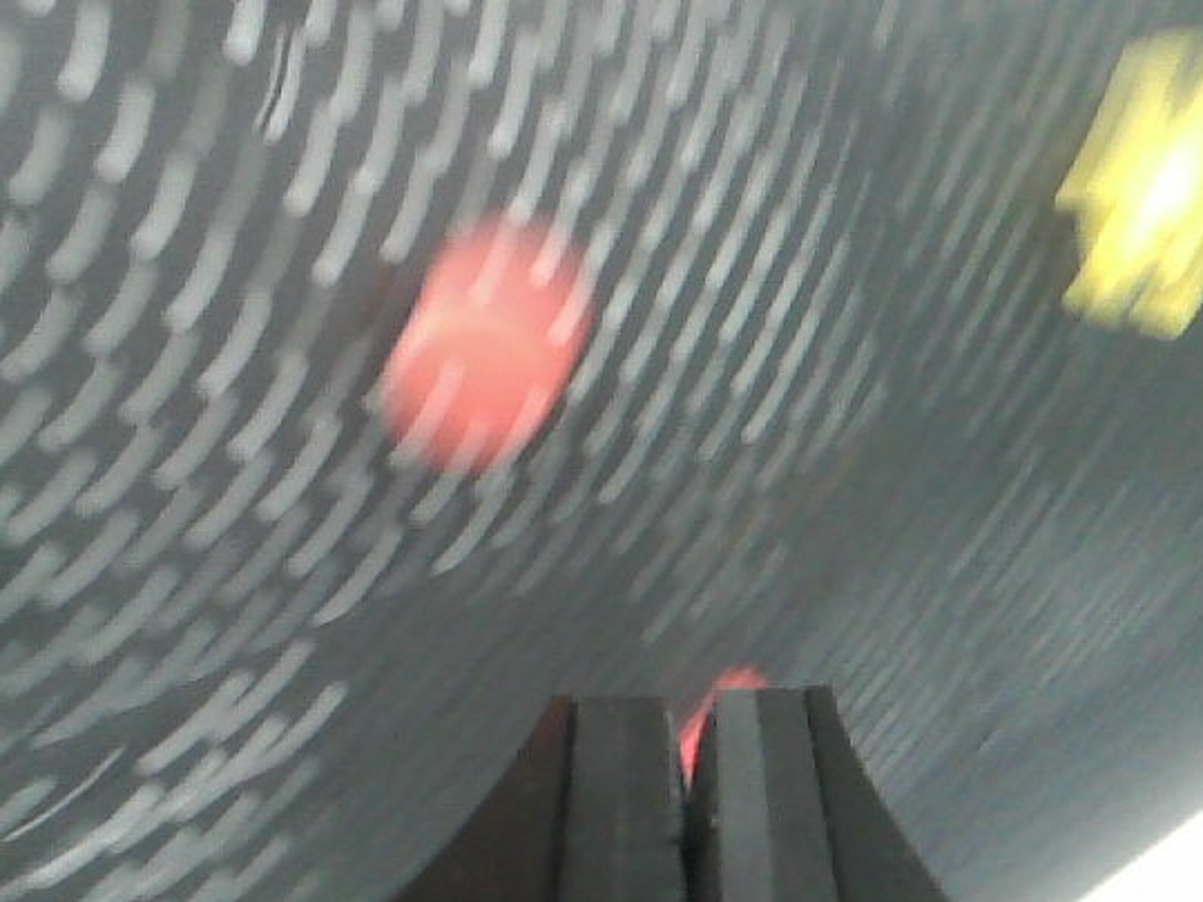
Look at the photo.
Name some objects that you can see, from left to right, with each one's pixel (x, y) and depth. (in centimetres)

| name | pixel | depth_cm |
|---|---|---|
| red object | [498, 327] | 25.4 |
| red object | [742, 677] | 33.2 |

